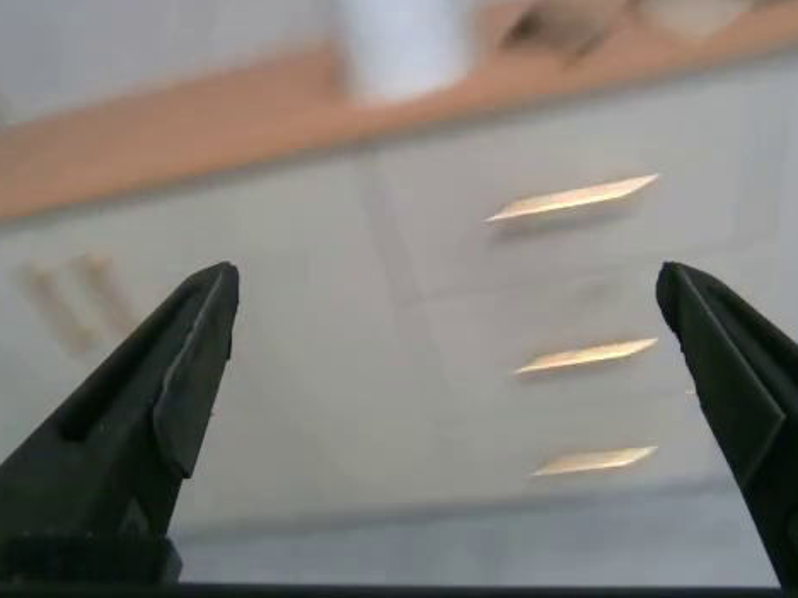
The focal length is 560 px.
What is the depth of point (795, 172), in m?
0.578
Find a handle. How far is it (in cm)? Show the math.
Position in the image: (74, 333)
Endpoints: (24, 266), (86, 349)
Span in pixels = √((86 − 24)² + (349 − 266)²) = 104 px
True span ≈ 13.8 cm
Depth = focal length × true span / span in pixels = 560 × 13.8 / 104 = 74.3 cm
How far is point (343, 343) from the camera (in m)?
0.739
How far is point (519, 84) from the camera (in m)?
0.537
